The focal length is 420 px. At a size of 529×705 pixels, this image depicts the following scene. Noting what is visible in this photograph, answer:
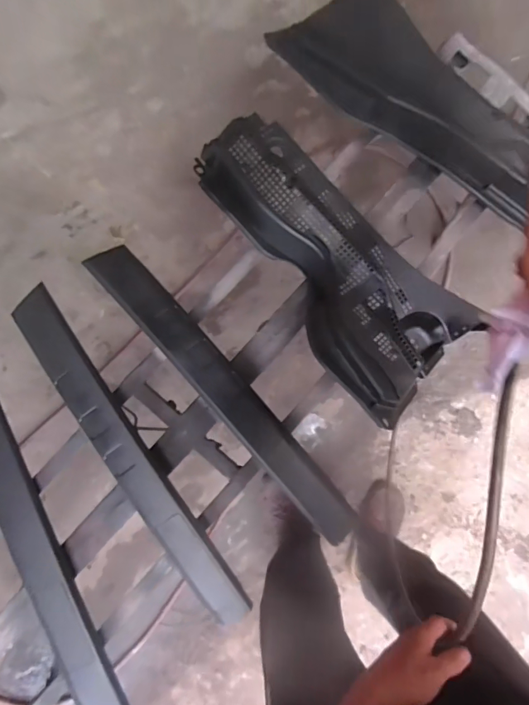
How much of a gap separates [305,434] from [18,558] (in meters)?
0.769

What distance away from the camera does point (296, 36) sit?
0.732m

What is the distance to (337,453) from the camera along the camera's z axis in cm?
121.0

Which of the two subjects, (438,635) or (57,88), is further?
(57,88)

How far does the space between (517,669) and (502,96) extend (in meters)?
0.928

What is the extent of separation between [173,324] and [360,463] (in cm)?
76.5

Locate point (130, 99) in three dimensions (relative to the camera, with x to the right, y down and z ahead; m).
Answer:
(-0.370, -0.700, 1.170)

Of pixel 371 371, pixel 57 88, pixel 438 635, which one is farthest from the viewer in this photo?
pixel 57 88

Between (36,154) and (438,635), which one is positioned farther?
(36,154)

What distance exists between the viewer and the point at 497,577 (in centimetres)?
118.6

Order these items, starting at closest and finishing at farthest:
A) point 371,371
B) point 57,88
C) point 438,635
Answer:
point 438,635 → point 371,371 → point 57,88

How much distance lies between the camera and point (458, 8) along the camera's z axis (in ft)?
4.251

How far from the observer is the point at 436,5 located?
1.305m

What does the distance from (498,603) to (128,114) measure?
170.0 centimetres

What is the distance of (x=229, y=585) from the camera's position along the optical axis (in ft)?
2.214

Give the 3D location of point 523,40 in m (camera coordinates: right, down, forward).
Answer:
(0.804, -0.971, 1.315)

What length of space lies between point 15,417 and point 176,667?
787 millimetres

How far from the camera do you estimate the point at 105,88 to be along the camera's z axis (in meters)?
1.156

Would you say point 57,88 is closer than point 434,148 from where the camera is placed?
No

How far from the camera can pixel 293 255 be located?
2.306 feet

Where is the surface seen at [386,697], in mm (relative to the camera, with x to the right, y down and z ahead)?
(124, 350, 429)

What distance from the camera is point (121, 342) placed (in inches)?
46.00

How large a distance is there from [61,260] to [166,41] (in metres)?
0.692
